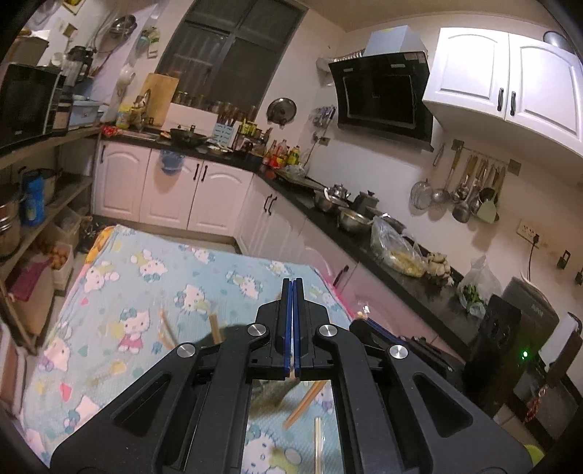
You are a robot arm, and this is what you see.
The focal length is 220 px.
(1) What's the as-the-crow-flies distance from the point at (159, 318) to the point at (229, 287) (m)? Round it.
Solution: around 0.23 m
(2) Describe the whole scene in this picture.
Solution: This is a kitchen with a dark counter running along the back and right walls, with pale cabinet doors below it and pots, bowls and bottles on top. Ladles and other utensils hang on the walls, and shelves on the left hold more kitchenware. In front is a table with a light blue cartoon-print cover, and black gripper parts reach in from the bottom of the view.
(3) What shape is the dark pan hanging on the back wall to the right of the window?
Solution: The body of the pan is round.
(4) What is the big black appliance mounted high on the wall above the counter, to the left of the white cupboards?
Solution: Hood
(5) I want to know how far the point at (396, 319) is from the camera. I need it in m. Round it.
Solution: around 0.61 m
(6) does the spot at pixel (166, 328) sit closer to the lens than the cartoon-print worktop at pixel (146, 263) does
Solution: yes
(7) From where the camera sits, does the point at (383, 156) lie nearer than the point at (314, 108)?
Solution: yes
